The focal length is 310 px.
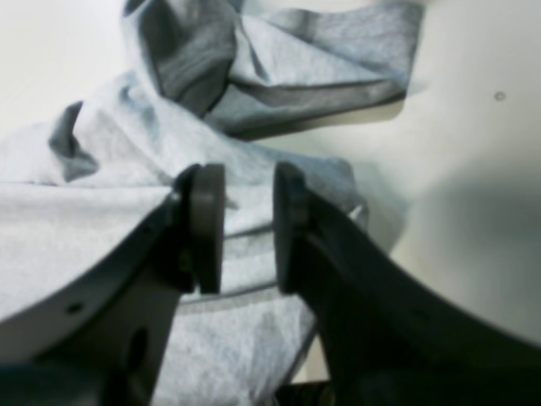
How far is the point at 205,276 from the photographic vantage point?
0.307 ft

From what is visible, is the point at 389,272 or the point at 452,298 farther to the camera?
the point at 452,298

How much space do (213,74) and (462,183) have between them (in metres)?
0.19

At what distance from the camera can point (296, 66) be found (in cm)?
22.5

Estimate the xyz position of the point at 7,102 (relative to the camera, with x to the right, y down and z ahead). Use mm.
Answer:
(-311, -119, 338)

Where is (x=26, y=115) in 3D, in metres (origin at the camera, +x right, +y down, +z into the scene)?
(-0.274, -0.098, 0.324)

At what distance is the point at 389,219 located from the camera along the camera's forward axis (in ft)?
0.65

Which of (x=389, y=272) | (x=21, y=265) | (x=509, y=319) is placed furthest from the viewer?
(x=21, y=265)

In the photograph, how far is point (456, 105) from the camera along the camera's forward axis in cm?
19.3

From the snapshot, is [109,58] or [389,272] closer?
[389,272]

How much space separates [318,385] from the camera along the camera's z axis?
0.20 m

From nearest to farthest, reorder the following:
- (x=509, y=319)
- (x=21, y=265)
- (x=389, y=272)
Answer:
(x=389, y=272), (x=509, y=319), (x=21, y=265)

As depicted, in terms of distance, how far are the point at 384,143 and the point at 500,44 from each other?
83 mm

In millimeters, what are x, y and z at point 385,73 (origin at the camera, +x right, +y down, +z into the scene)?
(74, -85, 208)

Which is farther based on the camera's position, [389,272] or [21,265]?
[21,265]

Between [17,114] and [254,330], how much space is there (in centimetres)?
35.7

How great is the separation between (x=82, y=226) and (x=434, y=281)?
0.26 metres

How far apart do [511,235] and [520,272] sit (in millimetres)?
19

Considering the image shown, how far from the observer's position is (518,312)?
0.17 metres

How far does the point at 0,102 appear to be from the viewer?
1.123ft

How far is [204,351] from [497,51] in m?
0.27

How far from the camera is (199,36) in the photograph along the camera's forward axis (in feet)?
0.79

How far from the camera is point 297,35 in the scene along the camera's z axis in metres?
0.23
